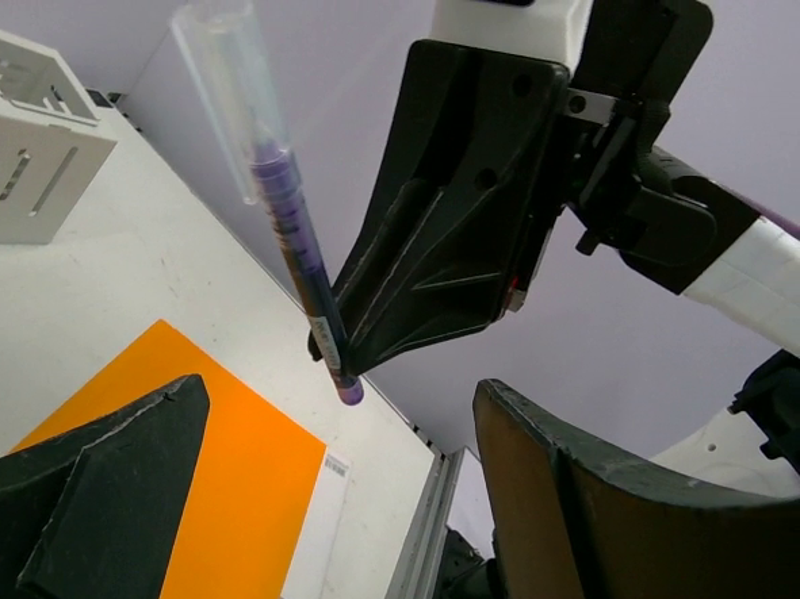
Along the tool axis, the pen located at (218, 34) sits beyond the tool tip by 1.5 cm.
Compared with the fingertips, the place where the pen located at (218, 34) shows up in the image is higher.
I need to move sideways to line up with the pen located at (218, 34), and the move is 1.9 cm left.
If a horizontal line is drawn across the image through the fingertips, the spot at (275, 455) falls below it.
